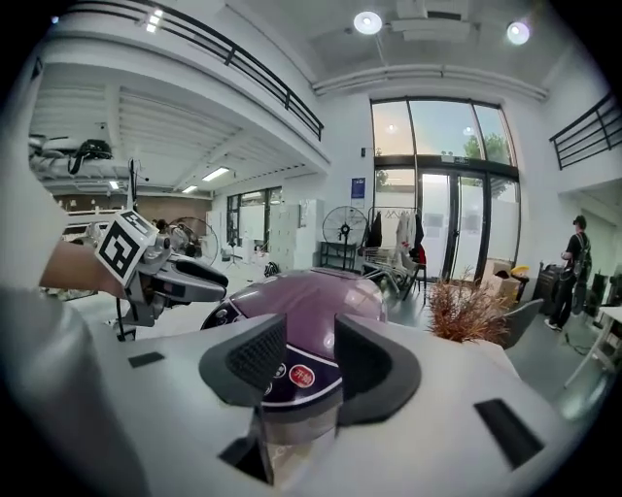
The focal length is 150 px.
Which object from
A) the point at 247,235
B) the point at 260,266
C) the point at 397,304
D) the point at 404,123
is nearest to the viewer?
the point at 397,304

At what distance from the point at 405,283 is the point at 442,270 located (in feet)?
3.336

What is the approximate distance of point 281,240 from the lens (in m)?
3.613

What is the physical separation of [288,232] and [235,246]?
2.735 m

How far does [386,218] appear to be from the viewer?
9.509 ft

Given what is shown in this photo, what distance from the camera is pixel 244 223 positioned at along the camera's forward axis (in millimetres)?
5088

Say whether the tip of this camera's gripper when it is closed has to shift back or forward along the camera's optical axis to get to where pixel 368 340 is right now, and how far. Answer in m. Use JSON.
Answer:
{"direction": "back", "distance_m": 0.046}

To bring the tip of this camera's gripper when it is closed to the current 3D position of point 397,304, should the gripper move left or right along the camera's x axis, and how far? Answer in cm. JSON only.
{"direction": "right", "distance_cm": 129.4}

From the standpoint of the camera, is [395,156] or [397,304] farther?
[395,156]

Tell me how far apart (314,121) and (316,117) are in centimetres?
14.7

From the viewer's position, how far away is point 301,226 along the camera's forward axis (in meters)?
3.395

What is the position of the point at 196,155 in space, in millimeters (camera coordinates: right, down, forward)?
(-2587, -2008, 2500)

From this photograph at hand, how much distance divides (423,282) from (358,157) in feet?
9.861

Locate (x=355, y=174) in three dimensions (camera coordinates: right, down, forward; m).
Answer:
(0.951, -1.561, 2.989)

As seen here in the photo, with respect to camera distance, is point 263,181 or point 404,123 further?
point 263,181

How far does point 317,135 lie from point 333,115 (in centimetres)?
81.5

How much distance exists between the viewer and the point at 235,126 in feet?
5.875

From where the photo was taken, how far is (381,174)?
2.924 m

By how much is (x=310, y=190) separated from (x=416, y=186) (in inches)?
95.74

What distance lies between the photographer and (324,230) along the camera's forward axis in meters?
3.472

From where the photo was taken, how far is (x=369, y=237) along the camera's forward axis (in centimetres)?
283.9

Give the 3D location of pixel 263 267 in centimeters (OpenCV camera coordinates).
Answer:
(-134.7, 63.0, 397.9)

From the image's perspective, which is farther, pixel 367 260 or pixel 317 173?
pixel 317 173

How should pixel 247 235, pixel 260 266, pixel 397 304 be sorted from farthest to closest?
pixel 247 235 → pixel 260 266 → pixel 397 304

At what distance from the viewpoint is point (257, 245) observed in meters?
4.894

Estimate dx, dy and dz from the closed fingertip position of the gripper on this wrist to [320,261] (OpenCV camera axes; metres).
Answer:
(0.198, 0.334, 3.278)

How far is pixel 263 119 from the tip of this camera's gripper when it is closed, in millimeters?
2312
